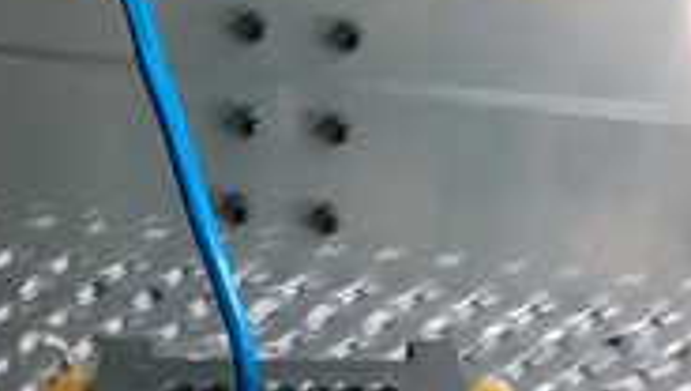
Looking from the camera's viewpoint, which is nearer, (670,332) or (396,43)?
(396,43)

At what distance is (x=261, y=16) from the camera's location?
360 mm

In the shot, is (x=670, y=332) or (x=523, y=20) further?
(x=670, y=332)

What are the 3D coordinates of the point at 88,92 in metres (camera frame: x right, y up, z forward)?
(-0.084, 0.034, 0.367)

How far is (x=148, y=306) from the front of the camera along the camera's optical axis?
1.271 ft

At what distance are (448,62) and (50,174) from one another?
5.37 inches

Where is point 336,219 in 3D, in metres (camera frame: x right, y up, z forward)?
(-0.003, -0.008, 0.375)

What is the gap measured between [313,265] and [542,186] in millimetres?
80

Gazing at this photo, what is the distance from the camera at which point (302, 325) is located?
38.6cm

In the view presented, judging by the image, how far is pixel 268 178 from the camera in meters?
0.374

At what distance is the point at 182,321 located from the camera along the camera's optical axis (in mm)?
387

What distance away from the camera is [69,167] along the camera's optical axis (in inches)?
14.68

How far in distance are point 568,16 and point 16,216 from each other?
0.192 meters

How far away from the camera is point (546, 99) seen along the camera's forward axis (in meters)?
0.367

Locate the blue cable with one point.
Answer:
(159, 62)

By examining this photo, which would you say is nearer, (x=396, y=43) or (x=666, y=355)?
(x=396, y=43)

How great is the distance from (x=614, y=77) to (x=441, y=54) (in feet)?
0.179

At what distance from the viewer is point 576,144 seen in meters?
0.370
